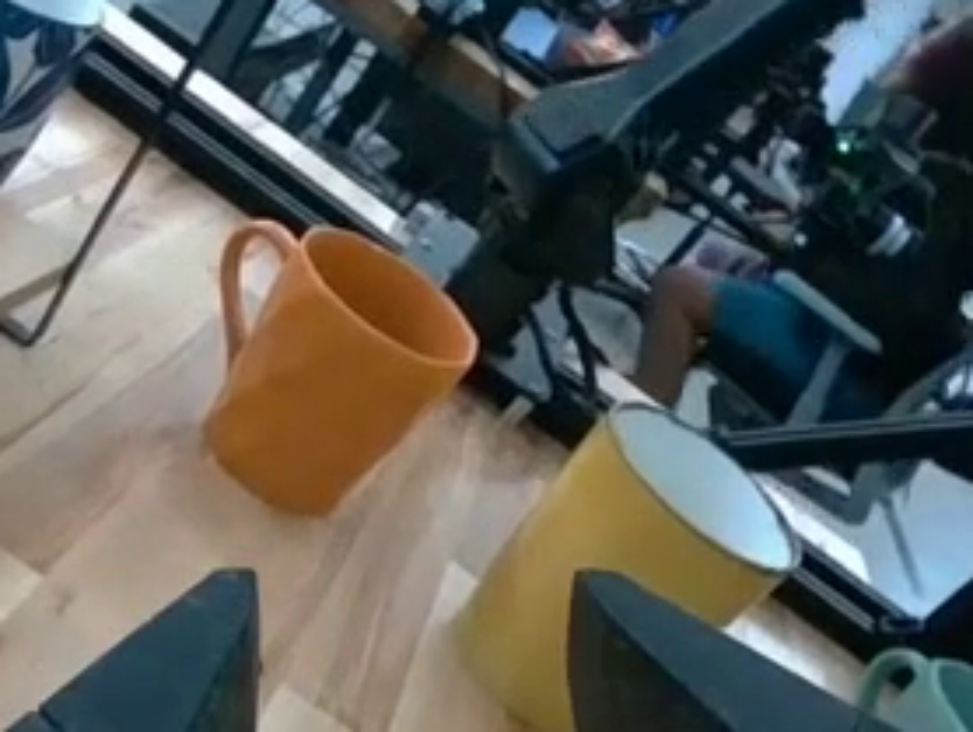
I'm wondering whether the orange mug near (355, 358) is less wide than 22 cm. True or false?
True.
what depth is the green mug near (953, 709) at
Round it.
51 cm.
